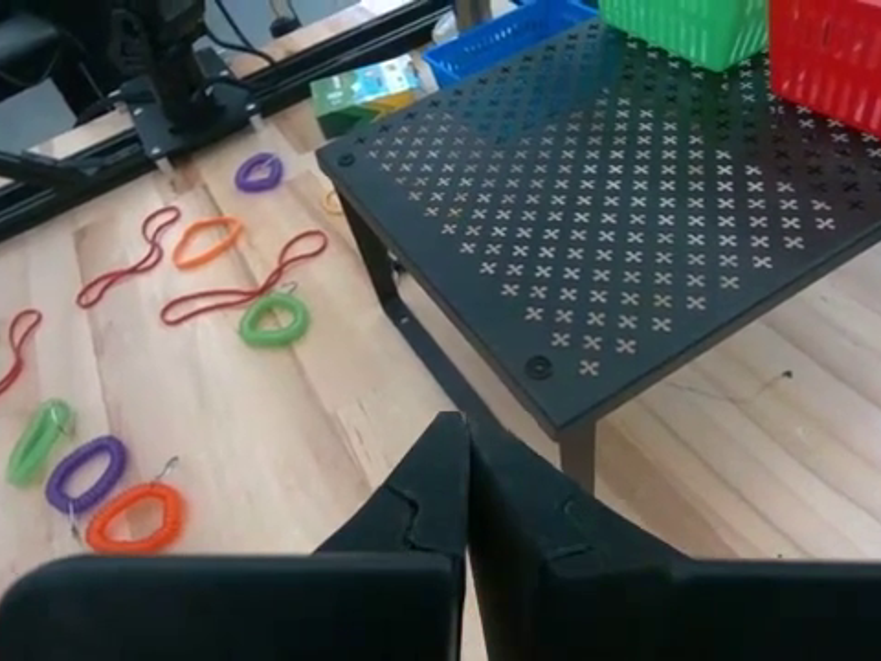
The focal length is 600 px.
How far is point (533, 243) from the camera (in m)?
0.25
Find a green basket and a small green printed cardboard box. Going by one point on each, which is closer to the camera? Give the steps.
Green basket: pixel (711, 30), depth ≈ 28.2 cm
Small green printed cardboard box: pixel (373, 90), depth ≈ 58.5 cm
Comparison: 28.2 < 58.5
Closer: green basket
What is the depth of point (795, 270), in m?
0.21
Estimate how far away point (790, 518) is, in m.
0.29
